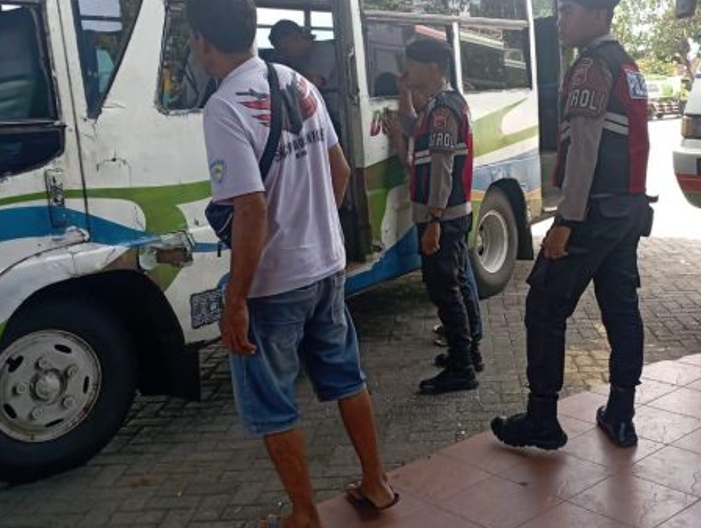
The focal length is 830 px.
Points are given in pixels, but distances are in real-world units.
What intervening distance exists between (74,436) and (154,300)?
711 millimetres

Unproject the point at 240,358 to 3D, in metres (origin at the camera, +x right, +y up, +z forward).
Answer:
(-0.37, -0.31, 2.85)

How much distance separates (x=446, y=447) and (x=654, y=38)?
4197 cm

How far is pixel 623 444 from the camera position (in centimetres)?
361

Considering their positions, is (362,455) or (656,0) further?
(656,0)

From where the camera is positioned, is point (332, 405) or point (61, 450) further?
point (332, 405)

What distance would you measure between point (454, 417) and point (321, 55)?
116 inches

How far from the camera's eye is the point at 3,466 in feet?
12.4

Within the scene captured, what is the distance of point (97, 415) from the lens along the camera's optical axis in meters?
4.03

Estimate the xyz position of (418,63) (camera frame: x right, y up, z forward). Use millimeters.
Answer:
(383, 1128, 4621)

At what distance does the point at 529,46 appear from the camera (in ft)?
22.7

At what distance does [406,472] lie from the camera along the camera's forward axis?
3568 mm

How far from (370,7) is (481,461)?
3089mm

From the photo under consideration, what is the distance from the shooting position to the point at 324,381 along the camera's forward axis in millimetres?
3108

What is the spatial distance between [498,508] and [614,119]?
5.18 feet

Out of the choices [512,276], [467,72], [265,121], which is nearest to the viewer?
[265,121]

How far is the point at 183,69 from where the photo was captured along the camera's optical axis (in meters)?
4.22

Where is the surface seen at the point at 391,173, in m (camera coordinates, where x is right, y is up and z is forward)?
(0.28, 0.60, 5.50)

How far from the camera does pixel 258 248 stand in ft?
8.68

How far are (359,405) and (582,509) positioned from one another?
0.92 m

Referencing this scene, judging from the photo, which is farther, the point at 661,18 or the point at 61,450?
the point at 661,18

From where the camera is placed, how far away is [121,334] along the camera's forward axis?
4.11 meters

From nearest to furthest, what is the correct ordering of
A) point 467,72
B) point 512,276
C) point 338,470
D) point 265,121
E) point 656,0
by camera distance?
1. point 265,121
2. point 338,470
3. point 467,72
4. point 512,276
5. point 656,0
